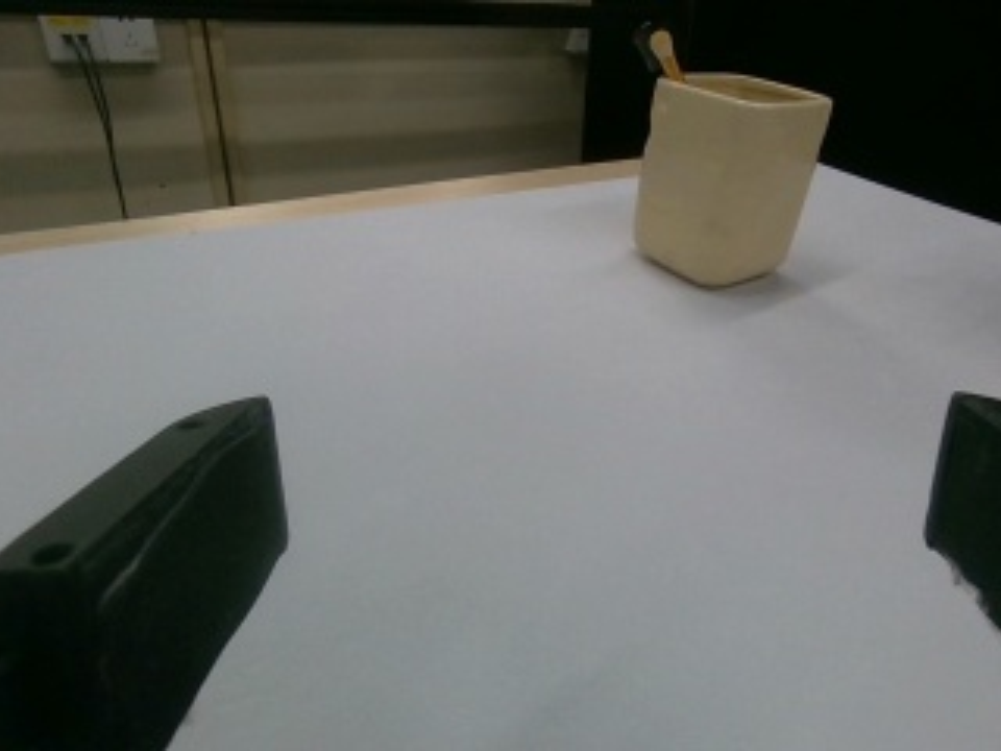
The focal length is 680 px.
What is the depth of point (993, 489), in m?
0.08
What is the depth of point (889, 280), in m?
0.46
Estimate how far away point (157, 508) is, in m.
0.06
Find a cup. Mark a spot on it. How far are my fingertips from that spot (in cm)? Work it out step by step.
Where the fingertips would meet: pixel (596, 420), depth ~ 11.4 cm
Cup: pixel (739, 126), depth ~ 36.0 cm
Ahead = object depth - fingertip depth = 36.0 - 11.4 = 24.6 cm
Right of the fingertips ~ 9.7 cm
Down from the fingertips ~ -14.0 cm
Straight-line distance = sqrt(ahead**2 + right**2 + down**2) = sqrt(24.6**2 + 9.7**2 + (-14.0)**2) = 29.9 cm
